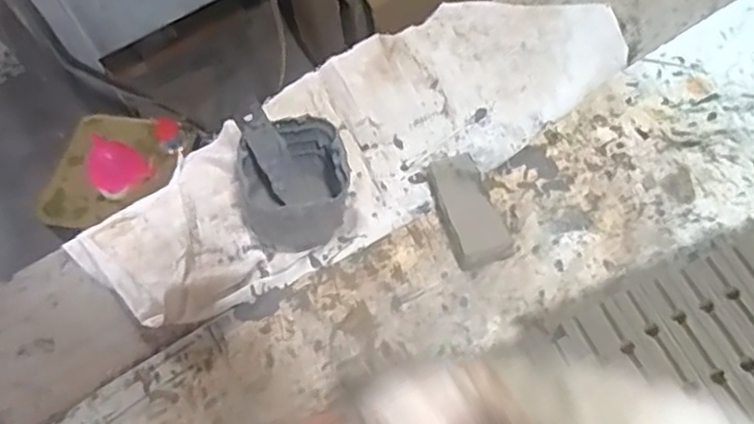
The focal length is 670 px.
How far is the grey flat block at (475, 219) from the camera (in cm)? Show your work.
Endpoints: (449, 157), (489, 263)
Real span ≈ 7.0 cm
Apparent span = √((489 - 449)² + (263 - 157)²) = 113 px
Depth = focal length · real span / apparent span = 670 · 7.0 / 113 = 41.5 cm
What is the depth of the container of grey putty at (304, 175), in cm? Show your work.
Endpoints: (293, 118), (293, 251)
Real span ≈ 8.1 cm
Apparent span = 251 - 118 = 133 px
Depth = focal length · real span / apparent span = 670 · 8.1 / 133 = 40.8 cm
